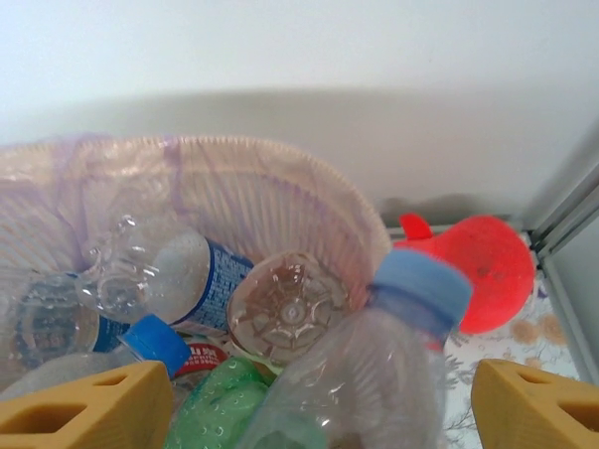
(1) Horizontally in the photo, is the path from the red toy at (482, 247) to the blue label at (230, 268) to the right or to the left?
Solution: left
(2) Considering only the image's vertical axis, to reach the green bottle at (213, 419), which way does the red toy at (482, 247) need to move?
Solution: down
(3) in this photo, which way does the green bottle at (213, 419) have to slide to end up at the red toy at (482, 247): right or left?
Solution: right
(4) Tell me whether the blue label at (230, 268) has to head closer to the camera or farther from the camera to reach the red toy at (482, 247).
Solution: farther
(5) quick one: in the image, would the green bottle at (213, 419) go down or up to get to the blue label at (230, 268)?
Solution: up
(6) To reach the green bottle at (213, 419), which is stationary, would the red toy at (482, 247) move closer to the camera or farther from the camera?
Solution: closer
